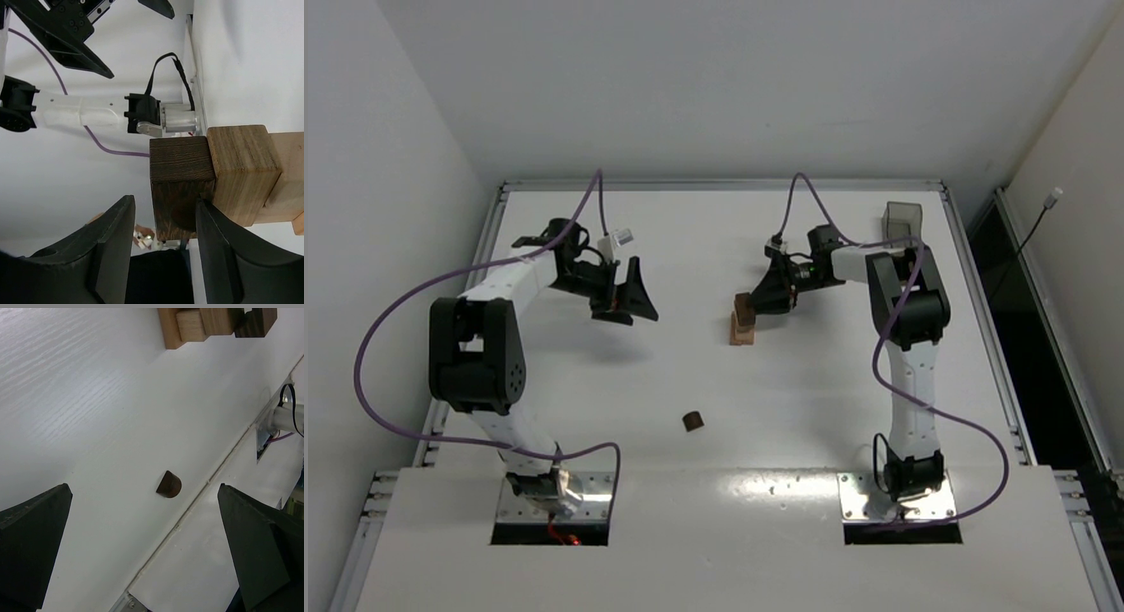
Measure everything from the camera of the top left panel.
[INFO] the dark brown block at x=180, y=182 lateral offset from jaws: 0.8 cm to the right
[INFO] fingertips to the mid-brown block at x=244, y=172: 5.2 cm
